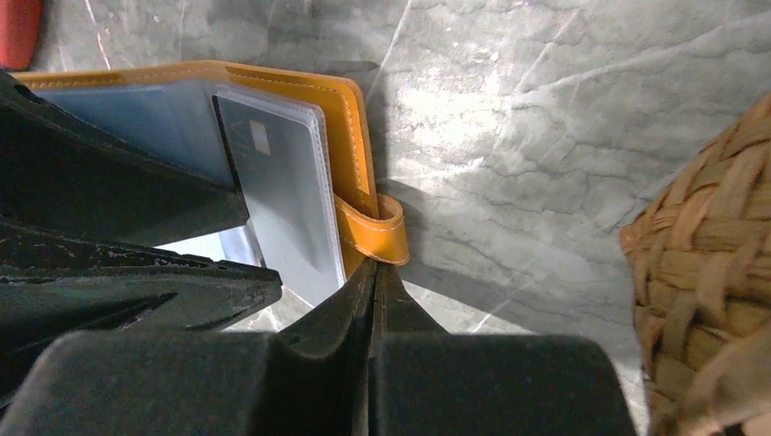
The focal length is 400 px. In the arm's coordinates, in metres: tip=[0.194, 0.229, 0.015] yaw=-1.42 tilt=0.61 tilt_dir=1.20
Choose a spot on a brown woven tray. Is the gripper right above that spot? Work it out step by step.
Brown woven tray: at (695, 241)
Spot straight below the gripper: (383, 259)
Gap right in the image ≈ 0.080 m
Gap up in the image ≈ 0.061 m
Image right, in the arm's axes = (cos(yaw), sin(yaw)) = (cos(-1.42), sin(-1.42)) = (0.150, -0.989)
Image up, in the arm's axes = (-sin(yaw), cos(yaw)) = (0.989, 0.150)
Move = gap right * image right + gap up * image up = 0.080 * (0.150, -0.989) + 0.061 * (0.989, 0.150) = (0.072, -0.070) m
Target = tip + move = (0.194, 0.229) + (0.072, -0.070) = (0.266, 0.159) m
Length of the move = sqrt(0.072^2 + (-0.070)^2) = 0.100 m
Lined up (within 0.02 m)? 0.100 >= 0.02, so no
